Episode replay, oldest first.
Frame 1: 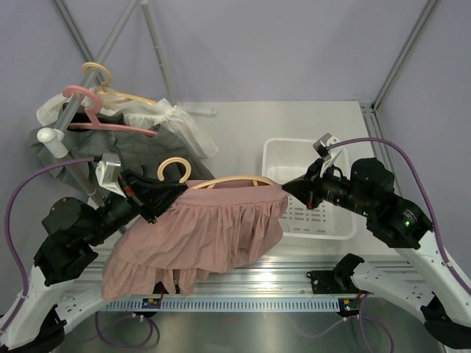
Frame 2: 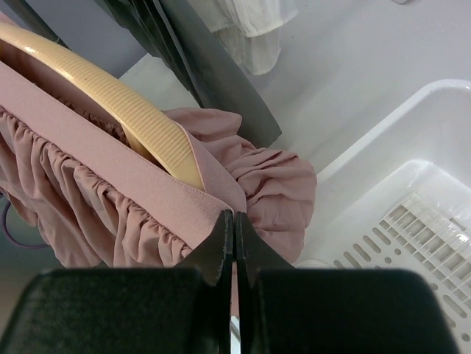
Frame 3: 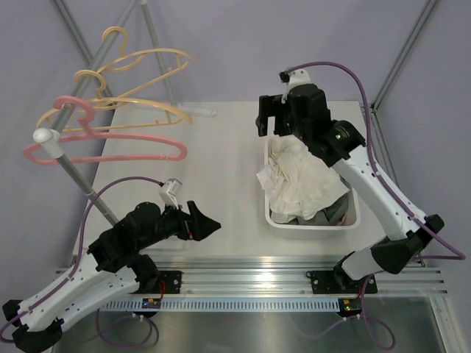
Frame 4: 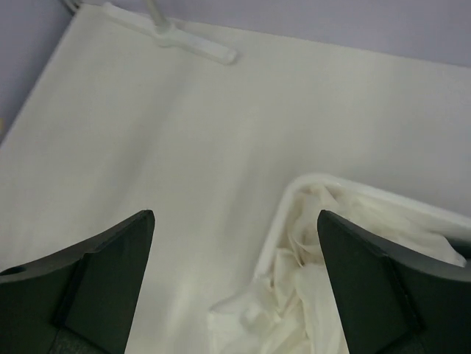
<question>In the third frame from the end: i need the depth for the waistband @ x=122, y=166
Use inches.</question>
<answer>6.9 inches</answer>
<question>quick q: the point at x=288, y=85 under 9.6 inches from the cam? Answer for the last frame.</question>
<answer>no</answer>
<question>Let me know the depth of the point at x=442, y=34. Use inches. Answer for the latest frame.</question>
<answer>18.7 inches</answer>
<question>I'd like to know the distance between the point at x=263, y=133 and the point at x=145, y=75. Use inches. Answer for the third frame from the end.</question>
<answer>17.9 inches</answer>
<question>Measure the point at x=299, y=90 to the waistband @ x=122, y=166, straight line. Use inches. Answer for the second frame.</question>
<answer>18.9 inches</answer>
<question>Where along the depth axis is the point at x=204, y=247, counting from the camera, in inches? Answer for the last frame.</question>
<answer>19.9 inches</answer>
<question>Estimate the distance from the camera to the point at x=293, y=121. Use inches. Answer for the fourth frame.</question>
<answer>21.4 inches</answer>
